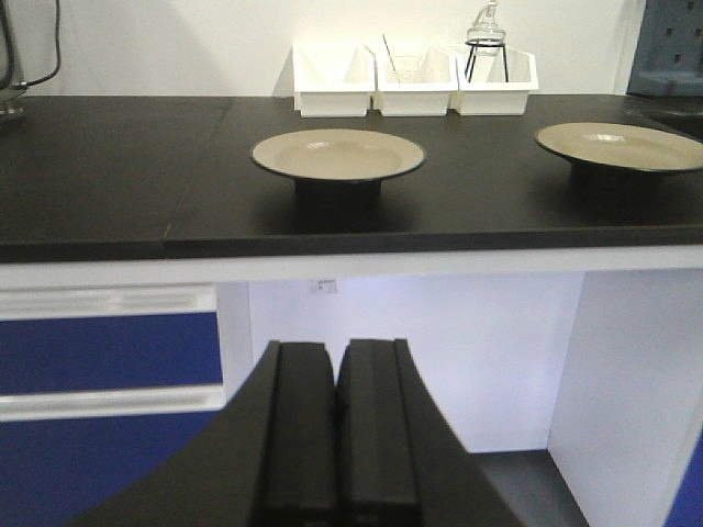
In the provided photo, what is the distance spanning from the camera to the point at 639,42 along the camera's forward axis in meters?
1.251

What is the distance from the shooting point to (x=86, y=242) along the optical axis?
578mm

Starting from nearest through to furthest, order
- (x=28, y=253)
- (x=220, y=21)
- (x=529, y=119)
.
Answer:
1. (x=28, y=253)
2. (x=529, y=119)
3. (x=220, y=21)

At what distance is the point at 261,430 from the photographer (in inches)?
3.39

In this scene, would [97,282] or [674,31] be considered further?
[674,31]

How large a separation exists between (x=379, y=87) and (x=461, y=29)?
1.067 feet

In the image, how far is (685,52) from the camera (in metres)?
1.257

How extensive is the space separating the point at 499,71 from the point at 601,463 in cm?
80.5

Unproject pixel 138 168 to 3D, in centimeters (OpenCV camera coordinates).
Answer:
(-28.6, -10.4, 78.5)

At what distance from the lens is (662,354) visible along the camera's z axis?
86.1 cm

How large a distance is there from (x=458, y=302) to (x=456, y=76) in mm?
445

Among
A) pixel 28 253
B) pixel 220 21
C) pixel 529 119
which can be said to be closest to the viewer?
pixel 28 253

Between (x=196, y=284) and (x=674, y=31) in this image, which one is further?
(x=674, y=31)

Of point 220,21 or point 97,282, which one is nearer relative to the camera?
point 97,282

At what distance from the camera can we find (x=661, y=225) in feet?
2.059

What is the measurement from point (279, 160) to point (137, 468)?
45.6 cm

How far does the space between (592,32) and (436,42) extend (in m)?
0.360

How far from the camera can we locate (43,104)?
3.760 ft

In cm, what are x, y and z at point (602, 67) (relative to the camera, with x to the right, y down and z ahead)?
(62.1, -40.7, 128.7)

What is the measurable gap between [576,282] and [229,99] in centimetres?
83.2

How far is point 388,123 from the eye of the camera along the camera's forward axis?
1.030 meters

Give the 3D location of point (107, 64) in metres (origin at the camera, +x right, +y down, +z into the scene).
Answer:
(-0.508, -0.389, 1.205)

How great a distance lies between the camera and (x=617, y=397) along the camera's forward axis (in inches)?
38.89
